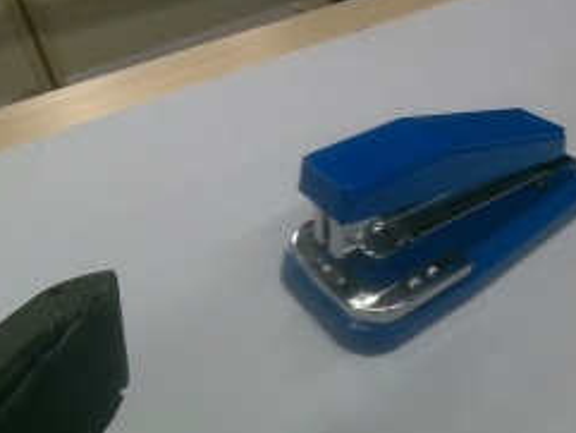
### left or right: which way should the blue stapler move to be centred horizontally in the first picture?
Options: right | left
left

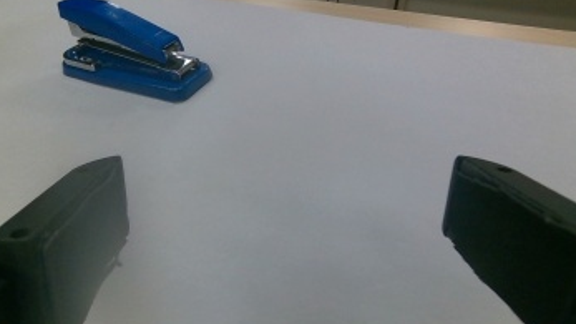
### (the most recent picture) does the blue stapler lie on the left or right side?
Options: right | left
left

